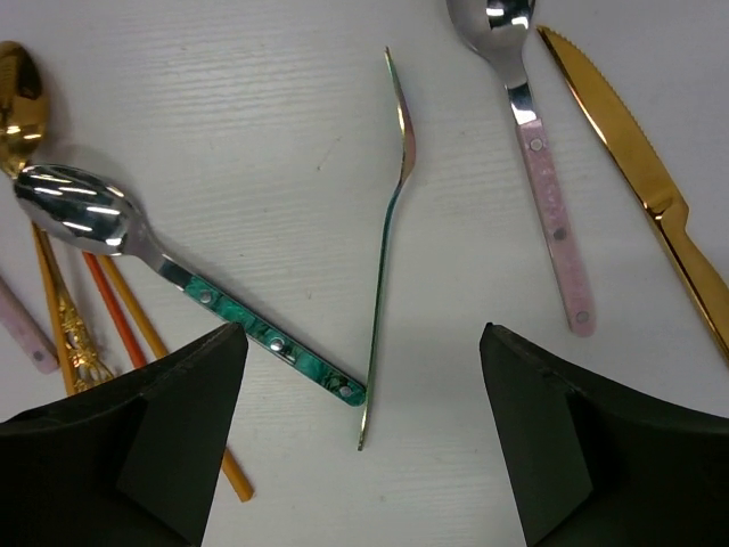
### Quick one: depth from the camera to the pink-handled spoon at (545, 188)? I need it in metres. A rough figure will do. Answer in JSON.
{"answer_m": 0.22}

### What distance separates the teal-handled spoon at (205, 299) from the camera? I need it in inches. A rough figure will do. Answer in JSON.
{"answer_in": 10}

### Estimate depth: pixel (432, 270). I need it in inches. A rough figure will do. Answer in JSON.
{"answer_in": 9}

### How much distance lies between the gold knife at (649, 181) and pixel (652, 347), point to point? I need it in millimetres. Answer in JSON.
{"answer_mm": 88}

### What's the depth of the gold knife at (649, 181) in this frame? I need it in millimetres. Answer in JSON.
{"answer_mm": 221}

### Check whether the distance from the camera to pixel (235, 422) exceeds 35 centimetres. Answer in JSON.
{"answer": false}

